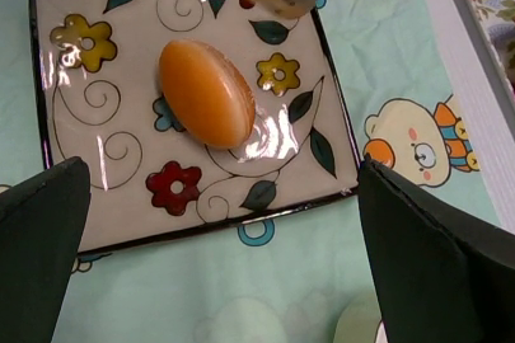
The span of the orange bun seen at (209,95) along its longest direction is 0.08 metres.
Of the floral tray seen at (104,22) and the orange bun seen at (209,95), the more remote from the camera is the floral tray.
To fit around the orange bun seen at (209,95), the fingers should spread 0.05 metres.
